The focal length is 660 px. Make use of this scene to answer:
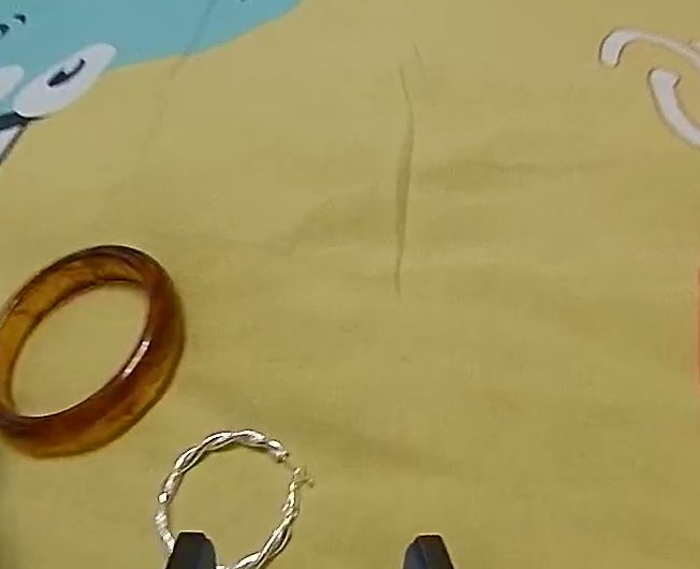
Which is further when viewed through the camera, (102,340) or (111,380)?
(102,340)

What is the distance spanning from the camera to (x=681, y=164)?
0.207m

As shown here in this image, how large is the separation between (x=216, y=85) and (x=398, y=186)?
124 mm

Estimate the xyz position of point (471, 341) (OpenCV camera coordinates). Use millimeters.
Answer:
(32, 15, 173)

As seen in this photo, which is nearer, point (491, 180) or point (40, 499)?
point (40, 499)

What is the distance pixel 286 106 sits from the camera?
0.270m

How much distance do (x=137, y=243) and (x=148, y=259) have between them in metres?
0.020

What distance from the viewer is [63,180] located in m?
0.267

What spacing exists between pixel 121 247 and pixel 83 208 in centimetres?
4.7

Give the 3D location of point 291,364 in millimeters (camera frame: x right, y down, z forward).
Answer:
(-16, 22, 179)

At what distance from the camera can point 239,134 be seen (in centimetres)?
26.0

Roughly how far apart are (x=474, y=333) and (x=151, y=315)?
0.094 m

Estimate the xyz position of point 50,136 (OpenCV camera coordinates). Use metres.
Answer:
(-0.145, -0.077, 0.298)

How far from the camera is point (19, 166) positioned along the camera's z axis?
0.287 metres

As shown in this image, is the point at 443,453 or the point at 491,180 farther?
the point at 491,180

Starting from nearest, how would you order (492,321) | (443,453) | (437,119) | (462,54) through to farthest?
(443,453), (492,321), (437,119), (462,54)

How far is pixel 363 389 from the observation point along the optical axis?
169mm

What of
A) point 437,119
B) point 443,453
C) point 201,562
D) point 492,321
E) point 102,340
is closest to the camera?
point 201,562

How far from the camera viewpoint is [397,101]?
25.9 cm

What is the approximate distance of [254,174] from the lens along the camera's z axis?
0.239 meters

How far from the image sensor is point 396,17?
0.320 meters

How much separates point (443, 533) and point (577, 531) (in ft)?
0.100

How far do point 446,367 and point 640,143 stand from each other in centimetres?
11.9
